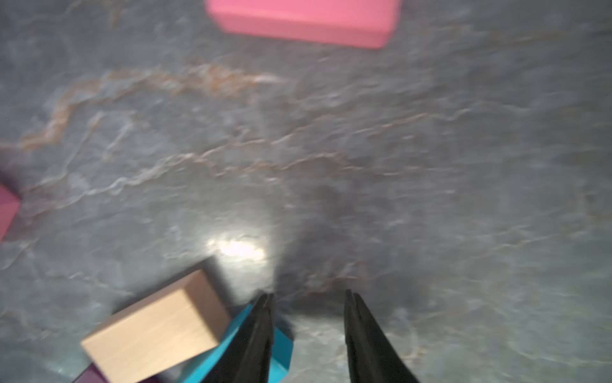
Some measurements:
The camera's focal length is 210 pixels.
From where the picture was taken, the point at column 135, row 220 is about 0.100 m away.
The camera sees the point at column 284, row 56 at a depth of 0.084 m.
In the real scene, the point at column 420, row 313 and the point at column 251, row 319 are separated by 0.077 m, point to point.
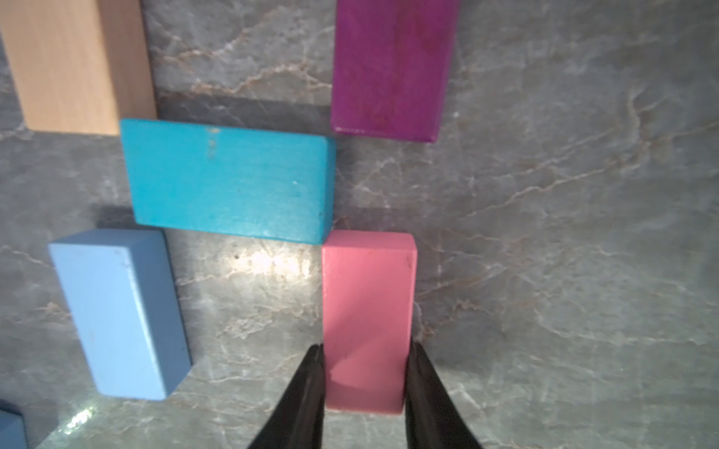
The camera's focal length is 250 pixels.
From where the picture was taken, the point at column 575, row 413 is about 0.103 m away.
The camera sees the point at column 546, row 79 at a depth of 0.073 m.
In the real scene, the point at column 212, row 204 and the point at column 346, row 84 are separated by 0.051 m, point to point.
